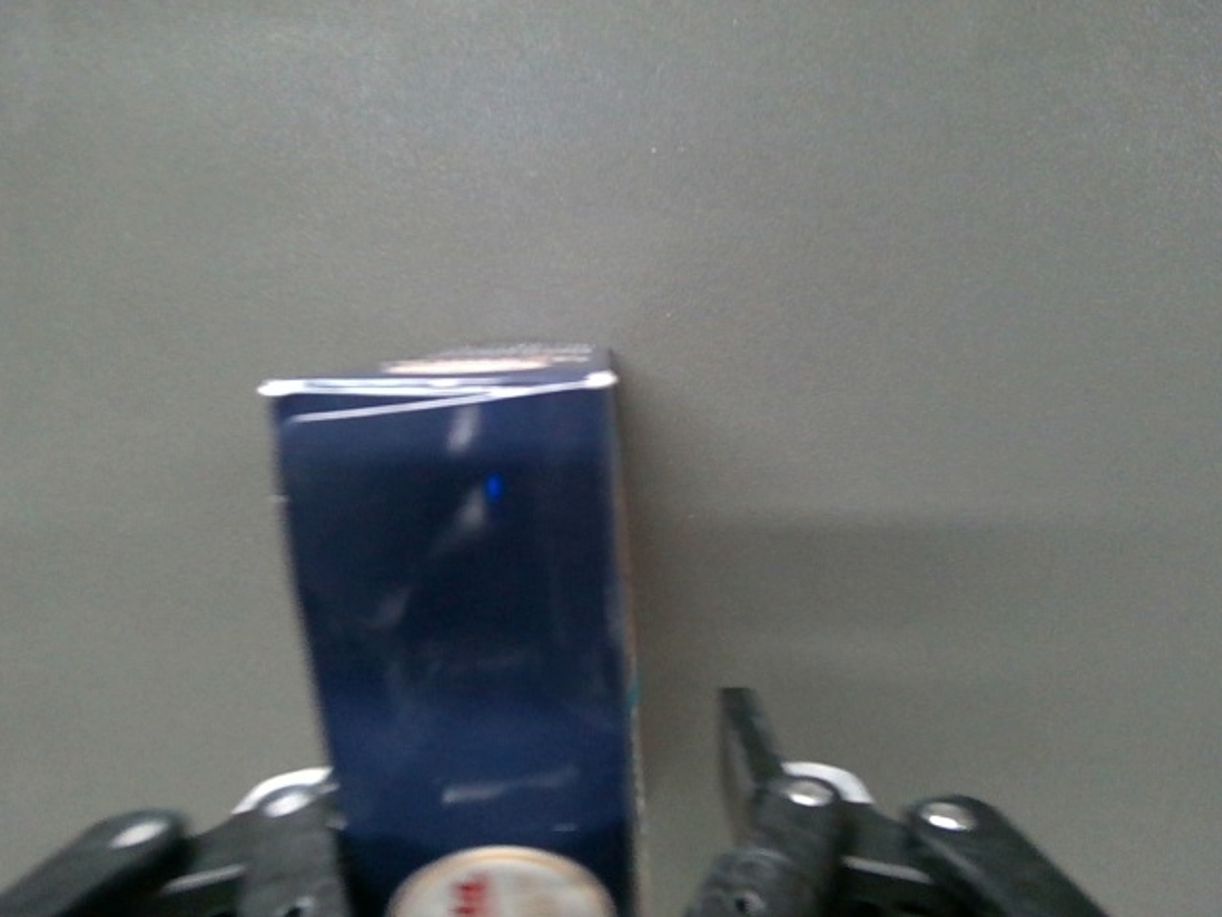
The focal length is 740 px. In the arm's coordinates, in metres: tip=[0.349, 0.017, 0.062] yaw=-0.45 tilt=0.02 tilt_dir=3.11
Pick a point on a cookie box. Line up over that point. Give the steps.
Cookie box: at (459, 631)
Where the gripper would land: (561, 705)
Offset right in the picture ~ -0.008 m
Offset up in the picture ~ 0.042 m
Picture right, in the arm's axes = (cos(yaw), sin(yaw)) = (cos(-0.45), sin(-0.45)) = (0.900, -0.435)
Picture up, in the arm's axes = (-sin(yaw), cos(yaw)) = (0.435, 0.900)
Move = offset right * picture right + offset up * picture up = -0.008 * (0.900, -0.435) + 0.042 * (0.435, 0.900) = (0.011, 0.041) m
New position = tip + move = (0.349, 0.017) + (0.011, 0.041) = (0.360, 0.058) m
Length of the move = sqrt(0.011**2 + 0.041**2) = 0.042 m
Lined up before the move (within 0.02 m)? 0.042 >= 0.02, so no
